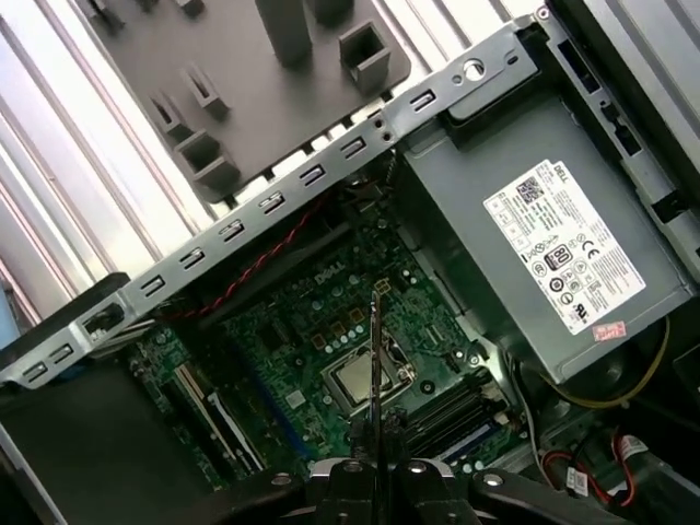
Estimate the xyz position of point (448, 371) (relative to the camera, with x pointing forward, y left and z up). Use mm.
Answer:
(349, -80, -84)

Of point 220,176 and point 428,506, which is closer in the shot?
point 428,506

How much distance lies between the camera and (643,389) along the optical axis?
344 mm

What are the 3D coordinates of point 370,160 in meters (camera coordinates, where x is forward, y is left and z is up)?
(0.195, -0.009, 0.048)

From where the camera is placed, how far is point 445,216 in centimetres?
20.7

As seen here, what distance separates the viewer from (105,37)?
1.184ft

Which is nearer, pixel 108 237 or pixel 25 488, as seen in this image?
pixel 25 488

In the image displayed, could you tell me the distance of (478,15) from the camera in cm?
35.8

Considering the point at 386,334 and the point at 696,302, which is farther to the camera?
the point at 386,334

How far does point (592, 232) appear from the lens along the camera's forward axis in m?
0.204

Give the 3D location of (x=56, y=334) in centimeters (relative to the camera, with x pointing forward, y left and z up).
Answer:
(19.7, 13.5, -3.1)

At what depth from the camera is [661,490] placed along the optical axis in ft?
0.897

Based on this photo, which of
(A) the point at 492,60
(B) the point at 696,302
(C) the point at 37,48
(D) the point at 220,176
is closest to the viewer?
(A) the point at 492,60

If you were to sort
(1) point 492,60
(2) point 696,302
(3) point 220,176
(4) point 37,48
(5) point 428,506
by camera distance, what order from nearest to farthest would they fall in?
(5) point 428,506 < (1) point 492,60 < (2) point 696,302 < (3) point 220,176 < (4) point 37,48

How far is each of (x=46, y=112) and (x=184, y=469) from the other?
32.3 cm

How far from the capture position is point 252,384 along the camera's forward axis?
33.5cm

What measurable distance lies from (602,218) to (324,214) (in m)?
0.133

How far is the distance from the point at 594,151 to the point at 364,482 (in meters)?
0.184

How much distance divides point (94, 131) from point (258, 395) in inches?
10.41

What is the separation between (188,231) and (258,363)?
0.417 feet

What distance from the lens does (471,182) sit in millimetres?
206

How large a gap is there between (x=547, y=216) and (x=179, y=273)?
0.173 meters

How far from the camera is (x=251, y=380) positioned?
33.8 cm
